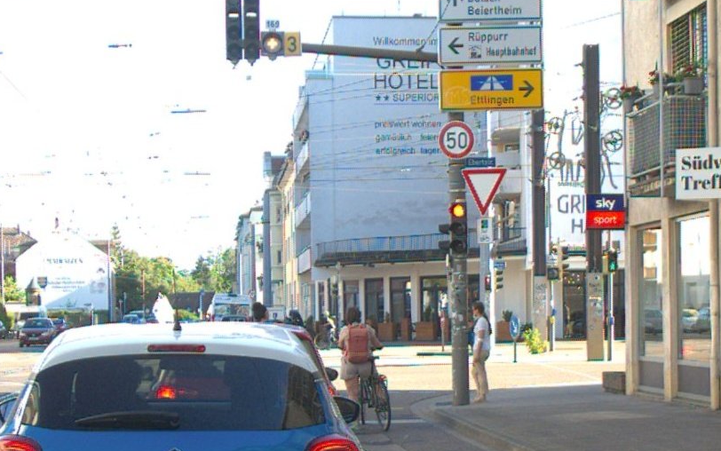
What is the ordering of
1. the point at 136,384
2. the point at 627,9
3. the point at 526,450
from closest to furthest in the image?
the point at 136,384 → the point at 526,450 → the point at 627,9

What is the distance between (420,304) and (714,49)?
51664mm

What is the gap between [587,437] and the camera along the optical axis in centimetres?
1590

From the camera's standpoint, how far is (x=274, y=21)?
76.7ft

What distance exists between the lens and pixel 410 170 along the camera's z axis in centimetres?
7473

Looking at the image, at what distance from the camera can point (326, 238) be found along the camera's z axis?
74276 mm

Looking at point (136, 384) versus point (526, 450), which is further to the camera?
point (526, 450)

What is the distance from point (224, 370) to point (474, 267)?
6300 cm

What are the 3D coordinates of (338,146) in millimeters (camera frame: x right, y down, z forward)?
(-1120, -3857, 74308)

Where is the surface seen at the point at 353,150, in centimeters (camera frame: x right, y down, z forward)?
(-35, -366, 7440)

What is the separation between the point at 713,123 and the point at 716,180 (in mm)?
1541

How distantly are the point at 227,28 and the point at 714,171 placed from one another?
8.66m

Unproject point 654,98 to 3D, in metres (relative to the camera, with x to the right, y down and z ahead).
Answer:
(4.40, -1.81, 21.69)

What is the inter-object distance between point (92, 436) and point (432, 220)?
69325 mm

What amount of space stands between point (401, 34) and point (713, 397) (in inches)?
2254

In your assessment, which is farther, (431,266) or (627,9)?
(431,266)

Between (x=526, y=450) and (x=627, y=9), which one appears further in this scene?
(x=627, y=9)

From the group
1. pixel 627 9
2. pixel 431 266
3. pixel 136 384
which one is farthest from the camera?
pixel 431 266

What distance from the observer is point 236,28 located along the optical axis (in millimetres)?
23160

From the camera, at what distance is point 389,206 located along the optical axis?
244 feet

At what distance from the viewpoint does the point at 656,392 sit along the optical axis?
2212 cm

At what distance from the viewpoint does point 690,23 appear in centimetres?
2105

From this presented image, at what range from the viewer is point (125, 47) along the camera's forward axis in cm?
2335
